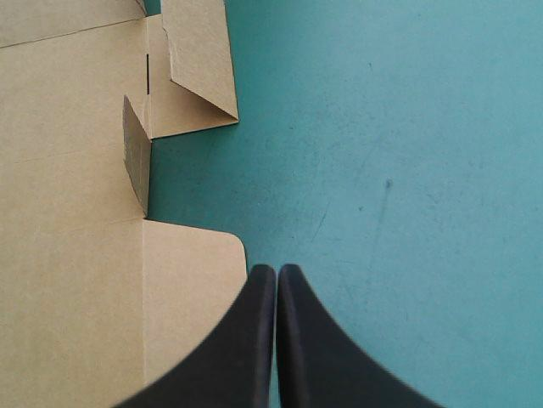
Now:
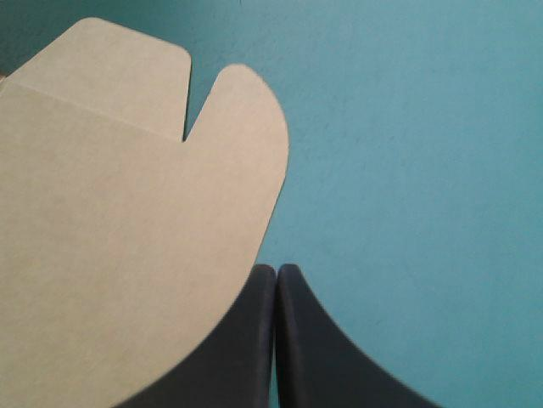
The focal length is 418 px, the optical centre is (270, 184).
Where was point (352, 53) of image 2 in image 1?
[490, 114]
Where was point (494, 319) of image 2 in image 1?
out of view
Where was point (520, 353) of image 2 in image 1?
out of view
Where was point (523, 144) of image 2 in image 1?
out of view
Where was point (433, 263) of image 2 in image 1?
out of view
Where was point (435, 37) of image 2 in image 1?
out of view
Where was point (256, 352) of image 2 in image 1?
on the gripper
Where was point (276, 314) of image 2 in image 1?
on the gripper
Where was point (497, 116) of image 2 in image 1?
out of view
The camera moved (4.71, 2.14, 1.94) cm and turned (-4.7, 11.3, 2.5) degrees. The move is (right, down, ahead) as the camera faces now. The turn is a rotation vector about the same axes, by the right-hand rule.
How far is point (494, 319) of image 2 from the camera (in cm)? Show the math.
Same point in image 1: out of view, so can't triangulate
Depth ≈ 36.2 cm
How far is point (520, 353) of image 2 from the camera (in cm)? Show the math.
Same point in image 1: out of view, so can't triangulate
Depth ≈ 35.3 cm
